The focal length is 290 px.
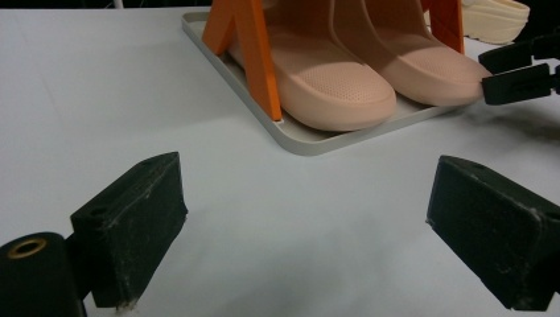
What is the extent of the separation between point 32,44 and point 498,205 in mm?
353

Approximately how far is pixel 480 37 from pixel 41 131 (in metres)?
0.58

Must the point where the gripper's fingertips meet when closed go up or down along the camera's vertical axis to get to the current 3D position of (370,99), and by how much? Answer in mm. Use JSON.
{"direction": "up", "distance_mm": 48}

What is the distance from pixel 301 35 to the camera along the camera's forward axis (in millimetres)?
264

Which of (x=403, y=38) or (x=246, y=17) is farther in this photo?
(x=403, y=38)

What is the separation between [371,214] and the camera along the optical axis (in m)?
0.17

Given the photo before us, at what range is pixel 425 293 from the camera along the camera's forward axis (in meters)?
0.14

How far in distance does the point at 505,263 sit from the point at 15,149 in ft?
0.77

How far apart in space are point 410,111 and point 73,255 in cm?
25.9

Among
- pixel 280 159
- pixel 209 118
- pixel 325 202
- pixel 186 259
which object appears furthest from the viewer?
pixel 209 118

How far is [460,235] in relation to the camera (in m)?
0.09

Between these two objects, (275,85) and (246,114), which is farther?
(246,114)

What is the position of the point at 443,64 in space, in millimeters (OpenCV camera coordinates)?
(142, -83, 249)

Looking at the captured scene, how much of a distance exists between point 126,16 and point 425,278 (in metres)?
0.39

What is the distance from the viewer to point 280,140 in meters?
0.20

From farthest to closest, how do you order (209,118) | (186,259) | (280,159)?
1. (209,118)
2. (280,159)
3. (186,259)

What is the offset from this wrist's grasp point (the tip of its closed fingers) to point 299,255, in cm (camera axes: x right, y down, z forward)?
(0.0, 4.1, 2.9)

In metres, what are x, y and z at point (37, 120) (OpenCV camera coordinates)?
(-0.160, -0.025, 0.187)

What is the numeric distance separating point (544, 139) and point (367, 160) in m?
0.18

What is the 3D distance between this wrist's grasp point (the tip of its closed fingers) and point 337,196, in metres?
0.07

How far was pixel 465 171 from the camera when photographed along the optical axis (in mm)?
84

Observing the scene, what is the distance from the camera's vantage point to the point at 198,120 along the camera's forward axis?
0.21m

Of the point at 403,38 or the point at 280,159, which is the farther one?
the point at 403,38

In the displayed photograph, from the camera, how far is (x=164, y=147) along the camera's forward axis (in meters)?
0.18

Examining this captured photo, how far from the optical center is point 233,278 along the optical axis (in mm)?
130

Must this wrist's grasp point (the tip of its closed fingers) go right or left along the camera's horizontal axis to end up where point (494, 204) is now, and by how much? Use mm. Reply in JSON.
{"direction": "right", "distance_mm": 46}

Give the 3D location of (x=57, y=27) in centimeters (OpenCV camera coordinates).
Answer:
(-22.5, -13.3, 28.8)
